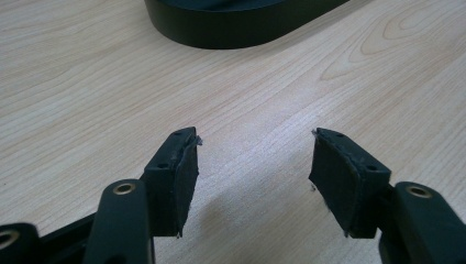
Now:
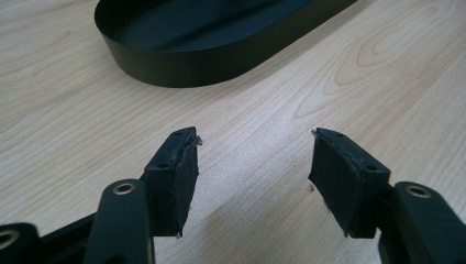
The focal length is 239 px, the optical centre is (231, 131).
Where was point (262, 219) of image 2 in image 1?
[288, 160]
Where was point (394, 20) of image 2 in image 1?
out of view
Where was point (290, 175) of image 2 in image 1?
[315, 126]
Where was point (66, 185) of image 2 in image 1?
[112, 123]
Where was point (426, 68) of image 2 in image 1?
[453, 43]
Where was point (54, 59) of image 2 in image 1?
[95, 20]
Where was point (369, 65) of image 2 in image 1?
[395, 38]
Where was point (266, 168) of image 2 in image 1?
[293, 120]
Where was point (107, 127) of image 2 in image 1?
[146, 78]
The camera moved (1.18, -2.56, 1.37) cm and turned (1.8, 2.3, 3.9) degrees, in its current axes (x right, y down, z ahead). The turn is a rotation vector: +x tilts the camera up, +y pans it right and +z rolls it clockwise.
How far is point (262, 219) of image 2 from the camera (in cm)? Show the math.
Match in image 1: (288, 160)
Lens distortion: small
Corrected for the turn = (288, 160) rotated by (-1.8, -2.3, -3.9) degrees = (280, 164)
Shift in y = 164 - 219 = -55 px
Pixels from centre = 164 - 131 = 33 px
Depth = (focal length * move down - pixels from centre * move ahead) / shift = (239 * (-2.56) - 33 * 1.37) / (-55) = (-611.84 - 45.21) / (-55) = -657.05 / (-55) = 11.9 cm
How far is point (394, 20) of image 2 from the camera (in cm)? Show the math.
Match in image 1: out of view, so can't triangulate
Depth by eye: about 21.8 cm
